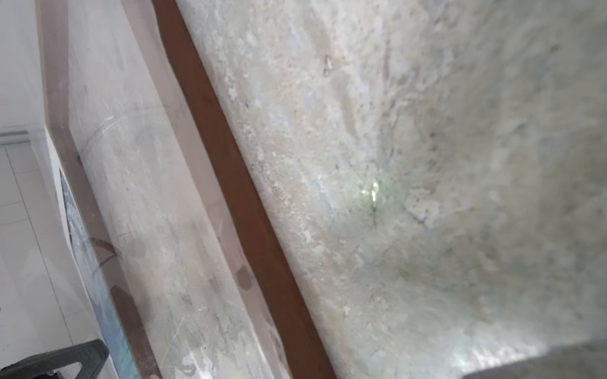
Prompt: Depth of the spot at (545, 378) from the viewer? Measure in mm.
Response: 69 mm

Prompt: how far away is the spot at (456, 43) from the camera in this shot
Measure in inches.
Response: 3 in

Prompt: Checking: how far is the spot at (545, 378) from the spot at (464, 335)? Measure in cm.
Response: 2 cm

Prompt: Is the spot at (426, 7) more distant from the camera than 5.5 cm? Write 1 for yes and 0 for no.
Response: 1

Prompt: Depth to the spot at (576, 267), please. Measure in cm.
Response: 6 cm

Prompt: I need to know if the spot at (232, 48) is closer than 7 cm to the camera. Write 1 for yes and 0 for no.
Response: 0

